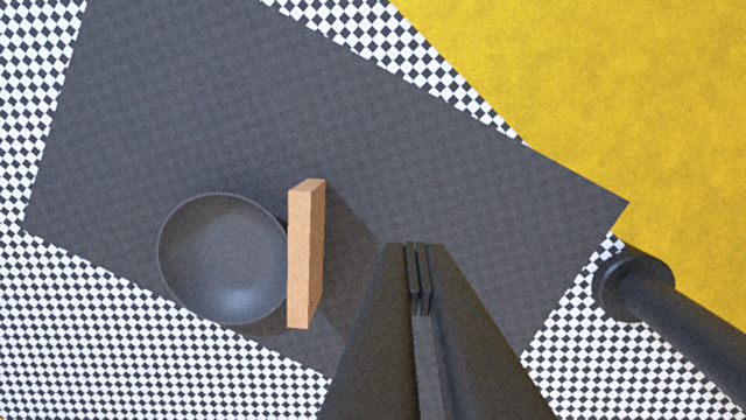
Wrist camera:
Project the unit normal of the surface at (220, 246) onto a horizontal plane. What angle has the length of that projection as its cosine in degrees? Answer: About 90 degrees
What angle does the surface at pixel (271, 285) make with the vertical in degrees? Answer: About 53 degrees
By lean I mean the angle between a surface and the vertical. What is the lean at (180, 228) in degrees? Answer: About 45 degrees
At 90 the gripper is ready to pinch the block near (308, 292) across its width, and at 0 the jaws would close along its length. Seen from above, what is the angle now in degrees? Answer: About 88 degrees
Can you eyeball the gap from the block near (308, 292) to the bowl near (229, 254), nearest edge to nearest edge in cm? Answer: About 0.6 centimeters
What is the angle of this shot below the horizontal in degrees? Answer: About 77 degrees
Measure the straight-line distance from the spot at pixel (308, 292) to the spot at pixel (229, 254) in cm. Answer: About 14.7 centimeters
